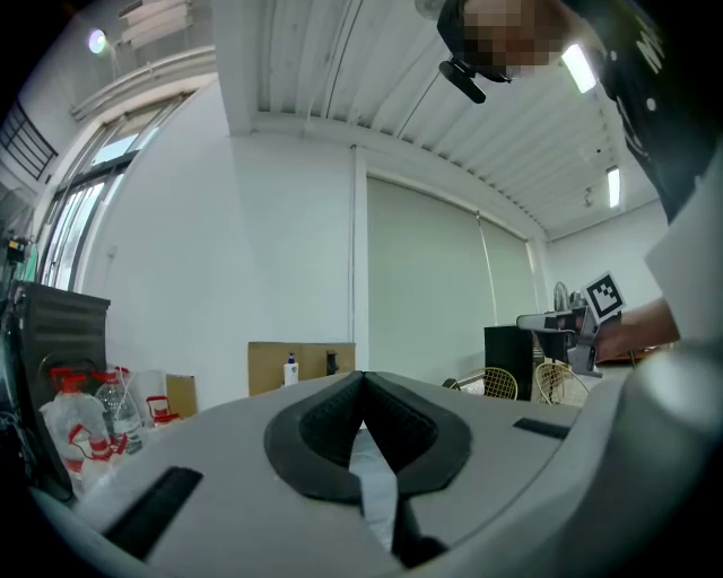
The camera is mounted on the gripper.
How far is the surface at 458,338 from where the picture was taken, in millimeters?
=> 1525 mm
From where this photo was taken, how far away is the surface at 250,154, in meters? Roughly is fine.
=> 1.00 m
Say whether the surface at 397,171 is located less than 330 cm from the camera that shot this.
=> Yes
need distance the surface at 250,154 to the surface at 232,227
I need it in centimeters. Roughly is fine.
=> 69 cm
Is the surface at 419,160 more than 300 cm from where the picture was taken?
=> No
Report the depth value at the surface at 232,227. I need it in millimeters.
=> 895 mm
